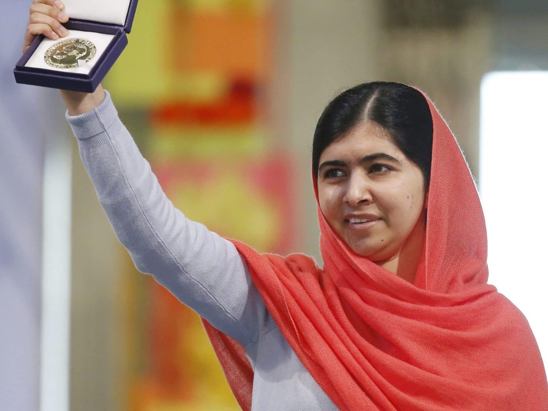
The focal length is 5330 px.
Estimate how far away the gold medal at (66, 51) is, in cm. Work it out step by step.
Endpoints: (43, 55), (96, 51)
Real size ≈ 6.7 cm
Size in pixels = √((96 - 43)² + (55 - 51)²) = 53 px
Distance = focal length · real size / size in pixels = 5330 · 6.7 / 53 = 673.8 cm
